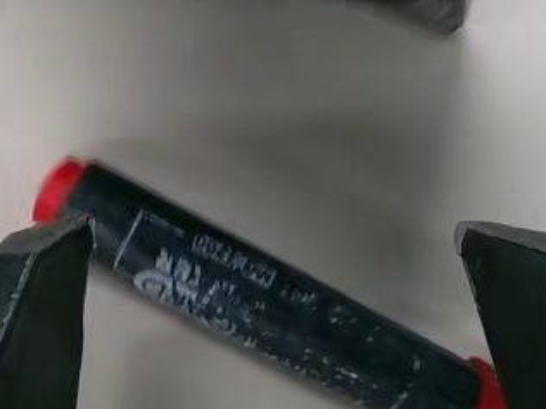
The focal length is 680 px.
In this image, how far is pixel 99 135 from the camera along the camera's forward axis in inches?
6.02

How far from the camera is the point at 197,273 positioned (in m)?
0.137

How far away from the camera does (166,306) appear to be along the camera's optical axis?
14.2cm

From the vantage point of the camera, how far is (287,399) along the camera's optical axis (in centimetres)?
14.6

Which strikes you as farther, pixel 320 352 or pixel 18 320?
pixel 320 352

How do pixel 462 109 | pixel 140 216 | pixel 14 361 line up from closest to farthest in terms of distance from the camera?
pixel 14 361
pixel 140 216
pixel 462 109

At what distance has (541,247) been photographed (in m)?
0.085

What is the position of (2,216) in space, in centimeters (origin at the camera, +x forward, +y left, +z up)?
(14.0, 5.7, -0.3)

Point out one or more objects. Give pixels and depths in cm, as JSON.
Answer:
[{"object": "marker", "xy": [280, 314], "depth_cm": 13.9}]

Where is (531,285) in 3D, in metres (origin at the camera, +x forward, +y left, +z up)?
(0.087, -0.032, -0.010)

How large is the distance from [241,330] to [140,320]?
0.83 inches

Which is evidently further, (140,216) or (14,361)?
(140,216)

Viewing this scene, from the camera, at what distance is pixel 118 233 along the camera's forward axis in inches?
5.30

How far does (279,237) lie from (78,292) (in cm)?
7.0

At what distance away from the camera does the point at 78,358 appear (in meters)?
0.092

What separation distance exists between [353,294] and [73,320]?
0.083 m

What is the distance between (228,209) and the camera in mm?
157

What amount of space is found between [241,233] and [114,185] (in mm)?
32
